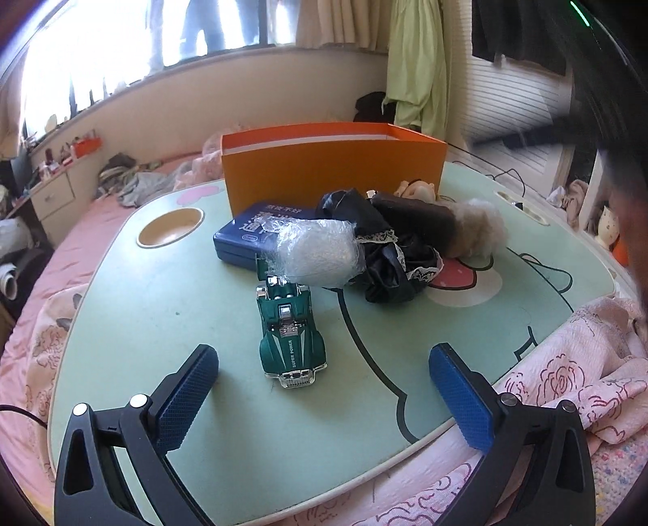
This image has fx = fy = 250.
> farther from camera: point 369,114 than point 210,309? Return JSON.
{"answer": true}
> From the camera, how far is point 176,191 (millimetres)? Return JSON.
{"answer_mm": 305}
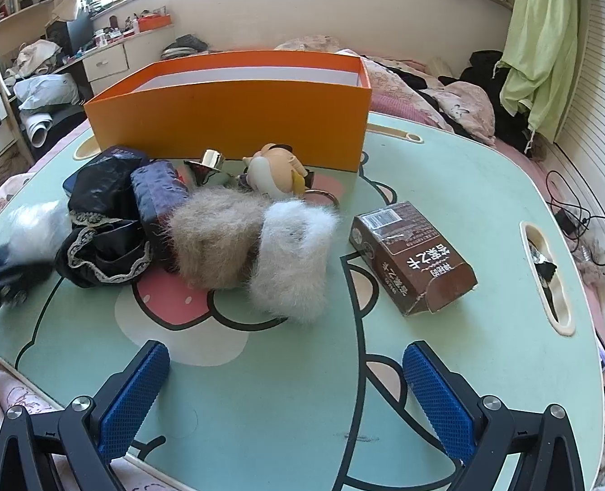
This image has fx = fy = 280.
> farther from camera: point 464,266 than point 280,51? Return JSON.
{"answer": false}
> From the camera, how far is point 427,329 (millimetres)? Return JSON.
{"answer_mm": 119}
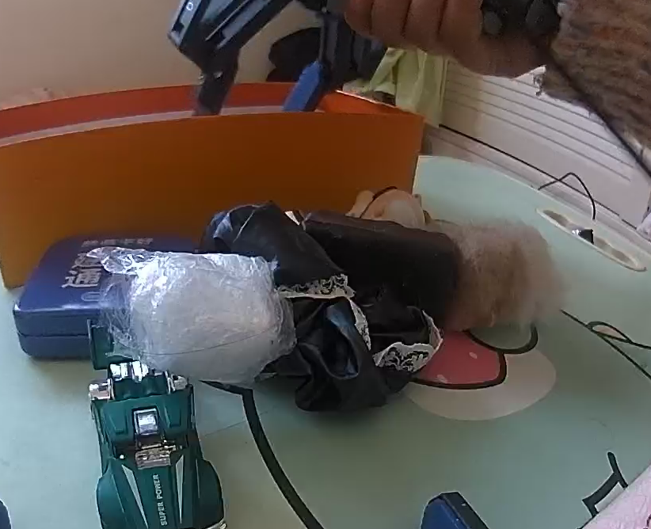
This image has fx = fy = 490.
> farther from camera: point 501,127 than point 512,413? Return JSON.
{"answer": true}
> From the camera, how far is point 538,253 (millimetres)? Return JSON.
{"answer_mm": 191}
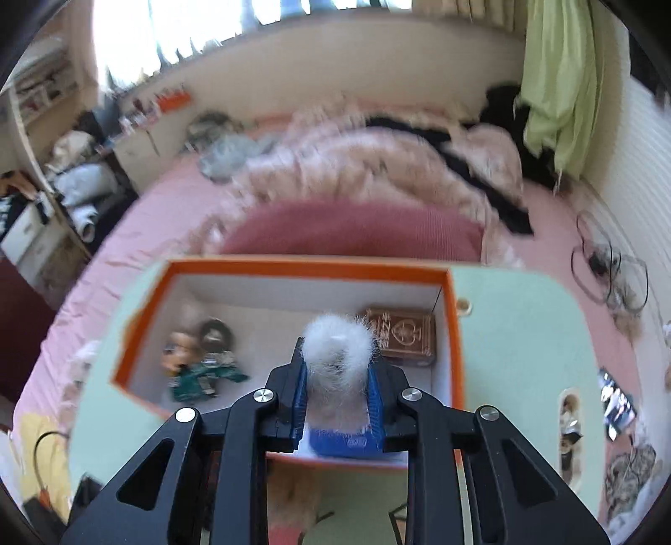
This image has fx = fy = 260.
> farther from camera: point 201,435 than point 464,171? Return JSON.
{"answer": false}
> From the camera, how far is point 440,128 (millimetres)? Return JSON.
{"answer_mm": 763}
